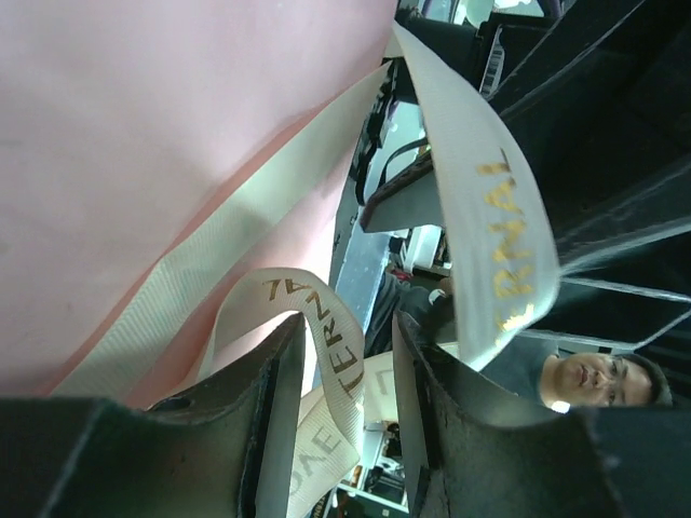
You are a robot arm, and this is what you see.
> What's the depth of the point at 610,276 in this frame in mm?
About 116 millimetres
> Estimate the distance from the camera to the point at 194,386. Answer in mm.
About 78 millimetres
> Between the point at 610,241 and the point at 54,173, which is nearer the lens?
The point at 54,173
